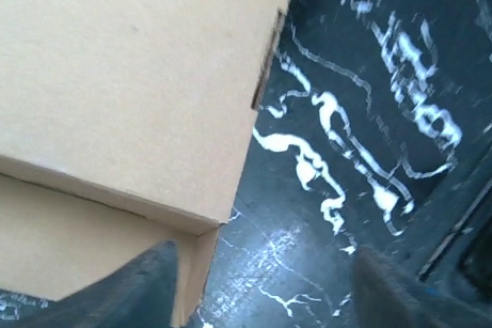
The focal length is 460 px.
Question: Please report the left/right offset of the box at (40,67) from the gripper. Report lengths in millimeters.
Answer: left 101

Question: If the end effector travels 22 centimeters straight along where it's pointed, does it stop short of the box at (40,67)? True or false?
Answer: False.

